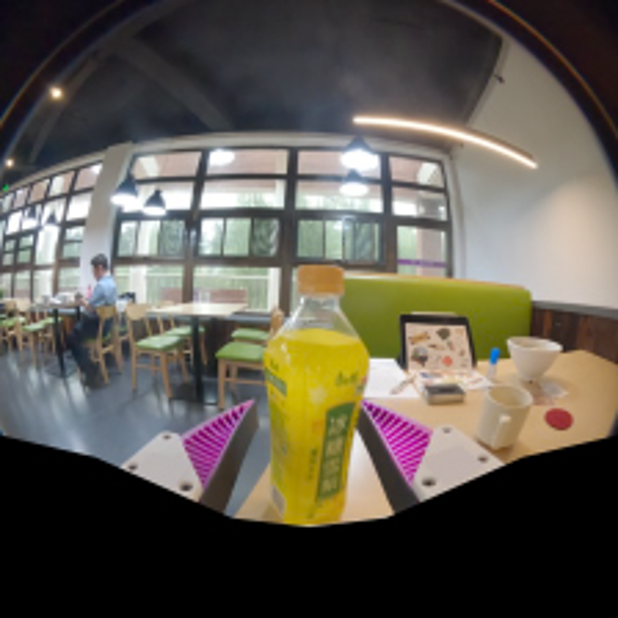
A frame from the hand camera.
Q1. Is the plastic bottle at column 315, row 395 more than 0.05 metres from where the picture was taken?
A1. yes

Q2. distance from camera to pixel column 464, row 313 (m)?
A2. That's 1.181 metres.

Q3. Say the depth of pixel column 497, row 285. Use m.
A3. It's 1.143 metres away.

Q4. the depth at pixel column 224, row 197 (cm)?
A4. The depth is 304.4 centimetres.

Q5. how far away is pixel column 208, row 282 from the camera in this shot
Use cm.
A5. Its depth is about 318.0 centimetres.

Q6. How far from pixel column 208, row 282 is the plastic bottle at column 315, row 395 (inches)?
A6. approx 133.9 inches

